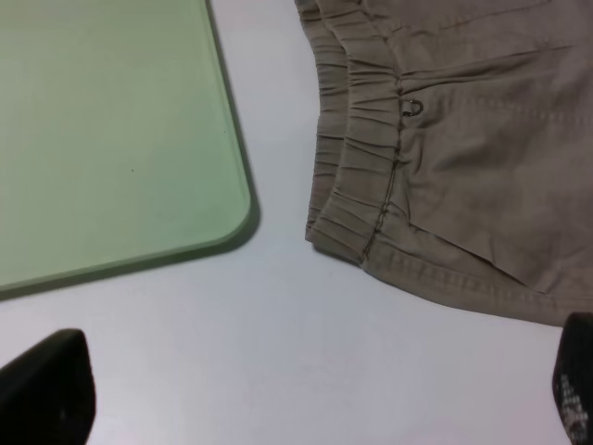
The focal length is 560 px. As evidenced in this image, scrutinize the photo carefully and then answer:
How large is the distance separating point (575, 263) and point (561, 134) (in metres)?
0.12

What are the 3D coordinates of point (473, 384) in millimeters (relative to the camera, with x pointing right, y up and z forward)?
(108, -100, 357)

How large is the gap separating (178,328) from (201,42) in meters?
0.27

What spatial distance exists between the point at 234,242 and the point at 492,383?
197mm

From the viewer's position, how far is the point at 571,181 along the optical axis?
0.43 metres

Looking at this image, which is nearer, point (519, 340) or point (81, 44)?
point (519, 340)

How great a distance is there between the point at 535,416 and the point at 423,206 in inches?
6.12

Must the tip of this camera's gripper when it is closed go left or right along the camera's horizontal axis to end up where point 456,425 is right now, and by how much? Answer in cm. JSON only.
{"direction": "right", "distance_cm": 9.1}

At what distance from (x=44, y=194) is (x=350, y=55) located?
267mm

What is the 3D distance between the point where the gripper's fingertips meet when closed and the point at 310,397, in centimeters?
24.2

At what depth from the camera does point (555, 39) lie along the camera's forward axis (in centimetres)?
49.6

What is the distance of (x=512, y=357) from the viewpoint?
1.198 feet

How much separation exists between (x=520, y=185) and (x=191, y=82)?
0.28 m

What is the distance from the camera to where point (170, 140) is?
45.3 centimetres

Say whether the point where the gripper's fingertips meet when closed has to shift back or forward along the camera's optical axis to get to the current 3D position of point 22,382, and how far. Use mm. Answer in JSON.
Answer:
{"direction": "back", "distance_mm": 27}

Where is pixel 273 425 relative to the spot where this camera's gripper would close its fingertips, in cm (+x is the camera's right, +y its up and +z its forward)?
(-2.0, -9.1, 22.1)

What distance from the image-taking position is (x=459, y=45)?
493mm

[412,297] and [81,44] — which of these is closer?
[412,297]

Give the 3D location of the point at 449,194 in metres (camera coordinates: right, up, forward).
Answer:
(0.110, 0.023, 0.417)

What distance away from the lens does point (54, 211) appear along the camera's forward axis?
0.42m

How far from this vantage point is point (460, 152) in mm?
435

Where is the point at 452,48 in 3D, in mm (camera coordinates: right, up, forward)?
(131, 154, 491)

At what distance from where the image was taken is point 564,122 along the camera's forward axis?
1.503ft

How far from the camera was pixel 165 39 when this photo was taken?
512 mm
